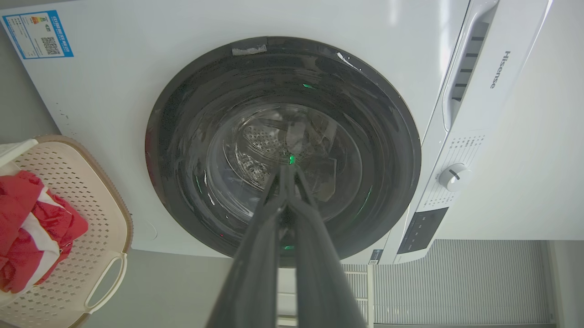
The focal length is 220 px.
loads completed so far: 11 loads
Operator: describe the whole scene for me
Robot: A white Hisense front-loading washing machine fills most of the view, turned sideways in the frame, with its round dark door in the middle. A beige basket holding red and white fabric sits at the lower left. Dark gripper fingers reach up from the bottom edge in front of the door.
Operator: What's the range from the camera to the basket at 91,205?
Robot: ~0.454m
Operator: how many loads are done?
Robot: 11 loads
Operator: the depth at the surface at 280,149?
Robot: ~0.473m
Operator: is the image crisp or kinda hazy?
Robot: a bit hazy, low contrast
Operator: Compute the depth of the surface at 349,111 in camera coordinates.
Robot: ~0.363m
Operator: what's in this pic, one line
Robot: A wrist camera view of a gripper in front of a white front-load washer, with a laundry basket off to the left.
